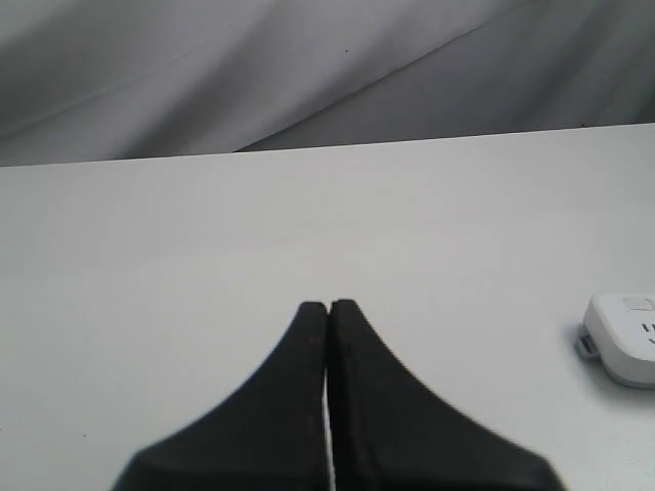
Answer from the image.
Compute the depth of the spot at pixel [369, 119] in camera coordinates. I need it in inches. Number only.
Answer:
38.5
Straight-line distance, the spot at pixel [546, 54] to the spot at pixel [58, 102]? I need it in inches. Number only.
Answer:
35.0
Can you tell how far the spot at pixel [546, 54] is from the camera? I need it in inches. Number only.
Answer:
38.9
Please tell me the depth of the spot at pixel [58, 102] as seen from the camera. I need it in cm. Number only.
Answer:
83.2
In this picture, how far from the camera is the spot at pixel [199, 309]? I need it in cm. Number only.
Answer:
40.6
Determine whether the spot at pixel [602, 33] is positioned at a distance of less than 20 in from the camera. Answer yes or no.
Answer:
no
